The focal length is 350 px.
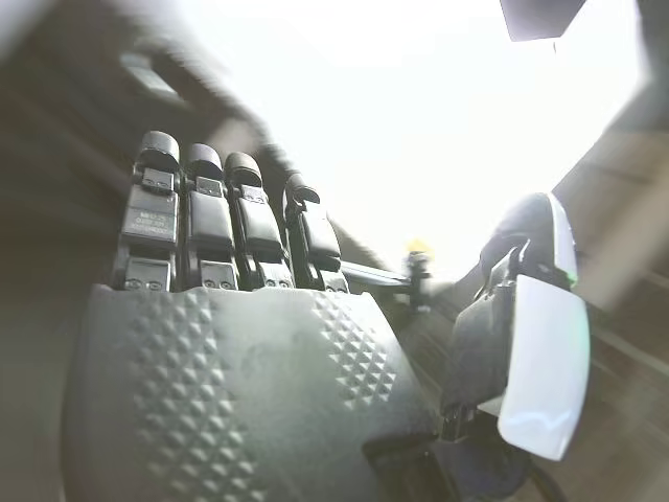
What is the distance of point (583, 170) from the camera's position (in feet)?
6.174
